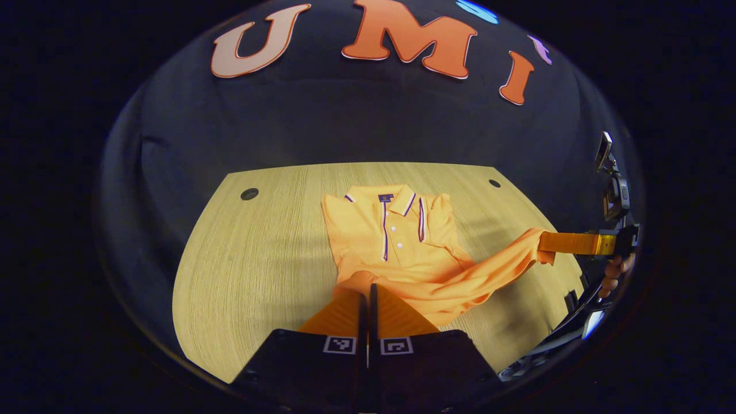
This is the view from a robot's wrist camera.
Comparing how far the wooden table at [258, 253] and the point at [413, 167] are from the camera, the farther is the point at [413, 167].
The depth of the point at [348, 203] is 441mm.
When the point at [463, 292] and the orange polo shirt at [397, 230] are compared by camera distance, the farther is the orange polo shirt at [397, 230].
